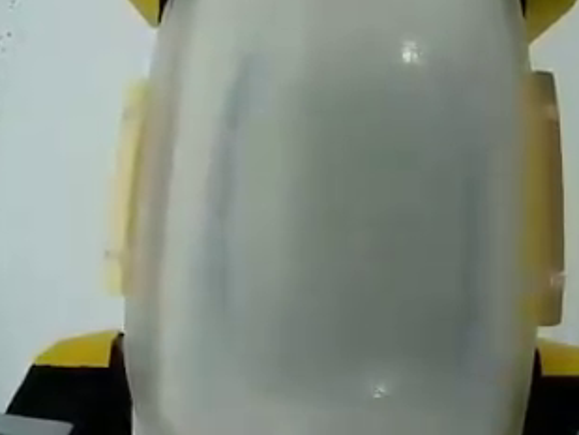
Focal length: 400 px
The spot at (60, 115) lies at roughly 207 millimeters from the camera.
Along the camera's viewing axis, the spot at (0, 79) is 232 millimeters out.
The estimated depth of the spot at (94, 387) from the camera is 75 millimeters.
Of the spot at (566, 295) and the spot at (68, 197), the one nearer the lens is the spot at (566, 295).
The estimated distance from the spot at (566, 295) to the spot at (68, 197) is 251 millimeters.
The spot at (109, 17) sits 204 millimeters from the camera.
